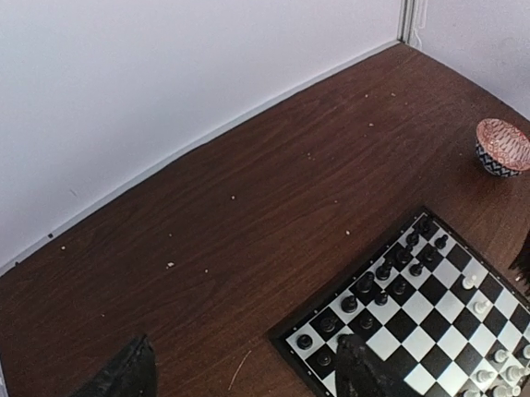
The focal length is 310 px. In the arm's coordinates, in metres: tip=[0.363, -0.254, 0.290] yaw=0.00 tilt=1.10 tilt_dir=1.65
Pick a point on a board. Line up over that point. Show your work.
Board: pixel (430, 334)
Where the gripper would land: (285, 384)
Gap right in the picture ~ 0.176 m
Gap up in the picture ~ 0.034 m
Picture right, in the arm's axes = (cos(yaw), sin(yaw)) = (cos(0.00), sin(0.00)) = (1.000, 0.000)
Picture up, in the arm's axes = (-sin(yaw), cos(yaw)) = (0.000, 1.000)
Move = gap right * picture right + gap up * picture up = 0.176 * (1.000, 0.000) + 0.034 * (0.000, 1.000) = (0.176, 0.034) m
Target = tip + move = (0.363, -0.254) + (0.176, 0.034) = (0.539, -0.220) m
Length of the move = sqrt(0.176**2 + 0.034**2) = 0.179 m
Lined up to begin with (within 0.02 m)? 0.179 >= 0.02, so no
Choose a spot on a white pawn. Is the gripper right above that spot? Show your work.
White pawn: pixel (469, 281)
Where the gripper would land: (285, 384)
Gap right in the picture ~ 0.246 m
Gap up in the picture ~ 0.089 m
Picture right, in the arm's axes = (cos(yaw), sin(yaw)) = (cos(0.00), sin(0.00)) = (1.000, 0.000)
Picture up, in the arm's axes = (-sin(yaw), cos(yaw)) = (0.000, 1.000)
Move = gap right * picture right + gap up * picture up = 0.246 * (1.000, 0.000) + 0.089 * (0.000, 1.000) = (0.246, 0.089) m
Target = tip + move = (0.363, -0.254) + (0.246, 0.089) = (0.609, -0.165) m
Length of the move = sqrt(0.246**2 + 0.089**2) = 0.262 m
Lined up (within 0.02 m)? 0.262 >= 0.02, so no
